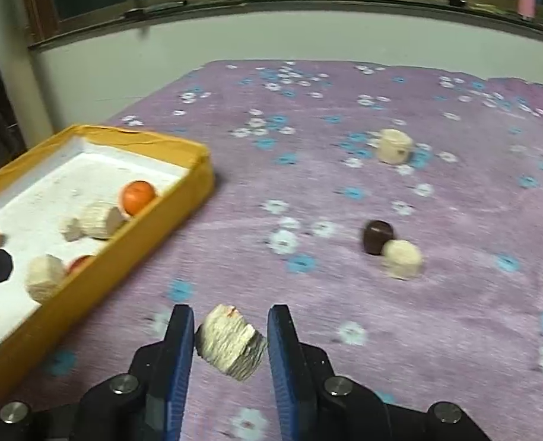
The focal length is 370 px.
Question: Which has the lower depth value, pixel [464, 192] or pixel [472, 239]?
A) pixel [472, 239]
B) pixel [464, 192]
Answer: A)

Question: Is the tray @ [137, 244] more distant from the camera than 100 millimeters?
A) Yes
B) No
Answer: A)

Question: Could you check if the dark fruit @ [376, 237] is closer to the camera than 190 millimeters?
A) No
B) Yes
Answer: A)

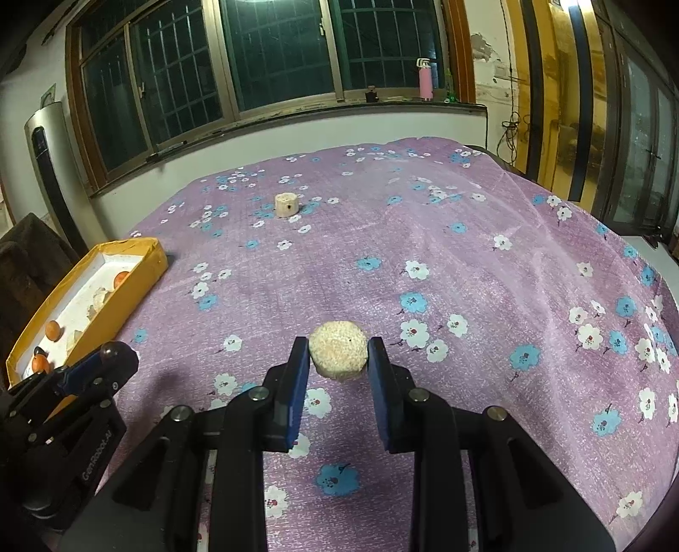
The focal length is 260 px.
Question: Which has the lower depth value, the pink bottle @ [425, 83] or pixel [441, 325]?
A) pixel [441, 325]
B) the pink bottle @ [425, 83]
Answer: A)

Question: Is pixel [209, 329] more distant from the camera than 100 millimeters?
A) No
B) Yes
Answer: B)

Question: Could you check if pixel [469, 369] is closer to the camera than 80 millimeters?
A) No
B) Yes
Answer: A)

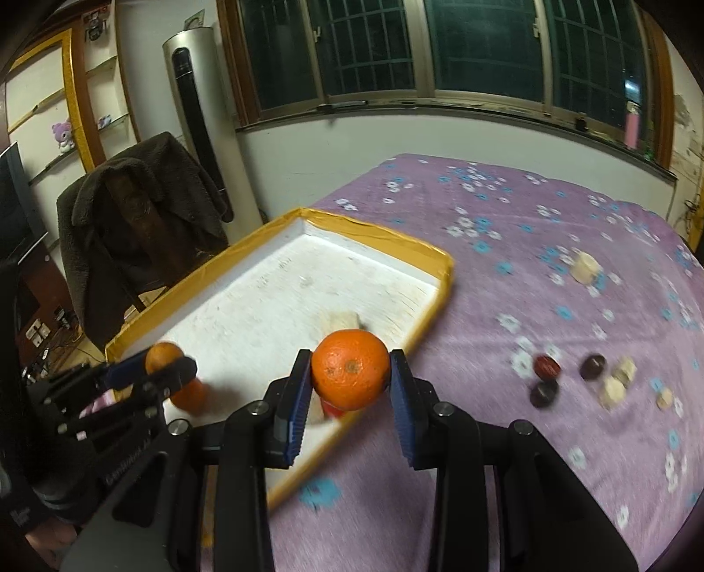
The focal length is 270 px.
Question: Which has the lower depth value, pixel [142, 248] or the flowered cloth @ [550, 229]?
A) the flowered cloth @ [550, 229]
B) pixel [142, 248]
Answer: A)

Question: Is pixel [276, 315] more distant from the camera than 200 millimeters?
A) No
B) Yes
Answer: B)

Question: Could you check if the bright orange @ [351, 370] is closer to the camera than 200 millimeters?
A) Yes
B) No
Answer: A)

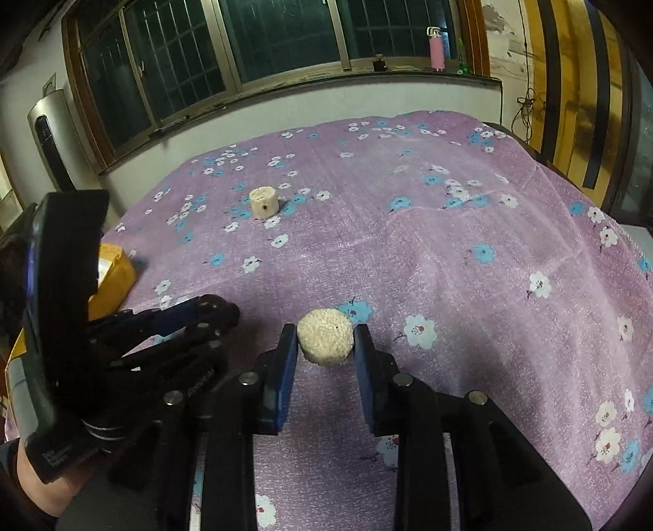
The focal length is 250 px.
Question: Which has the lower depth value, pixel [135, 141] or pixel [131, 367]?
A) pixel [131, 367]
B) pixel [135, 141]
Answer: A)

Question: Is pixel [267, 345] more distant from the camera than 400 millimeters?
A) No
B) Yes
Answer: A)

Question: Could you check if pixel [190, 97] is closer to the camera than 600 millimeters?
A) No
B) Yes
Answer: A)

